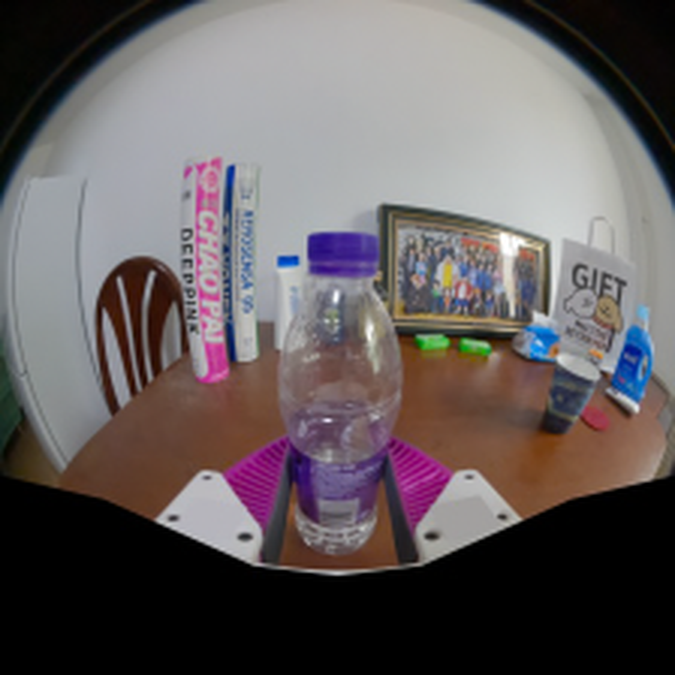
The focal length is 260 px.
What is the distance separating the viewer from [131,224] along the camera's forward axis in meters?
0.65

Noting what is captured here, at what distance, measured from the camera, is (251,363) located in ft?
1.63

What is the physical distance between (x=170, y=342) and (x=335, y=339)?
76.4 cm

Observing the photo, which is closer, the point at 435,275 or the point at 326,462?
the point at 326,462

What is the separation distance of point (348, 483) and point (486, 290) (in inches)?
28.59

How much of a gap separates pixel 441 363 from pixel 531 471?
1.078 ft

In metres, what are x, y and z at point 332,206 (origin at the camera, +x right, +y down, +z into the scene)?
(-0.017, -0.358, 0.667)

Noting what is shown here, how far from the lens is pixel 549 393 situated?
0.971ft

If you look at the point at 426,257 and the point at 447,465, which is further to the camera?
the point at 426,257

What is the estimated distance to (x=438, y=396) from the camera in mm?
408

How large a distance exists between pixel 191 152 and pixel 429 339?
3.037ft

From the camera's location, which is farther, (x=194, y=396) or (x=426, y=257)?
(x=426, y=257)

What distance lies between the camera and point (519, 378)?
458 millimetres

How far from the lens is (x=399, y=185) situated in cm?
64.7

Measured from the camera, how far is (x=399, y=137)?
59.6 centimetres

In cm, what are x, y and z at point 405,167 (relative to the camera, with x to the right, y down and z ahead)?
(19.1, -48.7, 62.8)

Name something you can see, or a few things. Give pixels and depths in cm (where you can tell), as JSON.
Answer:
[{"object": "upright clear bottle", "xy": [335, 393]}, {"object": "round wooden table", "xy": [182, 453], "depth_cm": 25.3}]

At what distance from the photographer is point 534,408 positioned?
0.35 meters
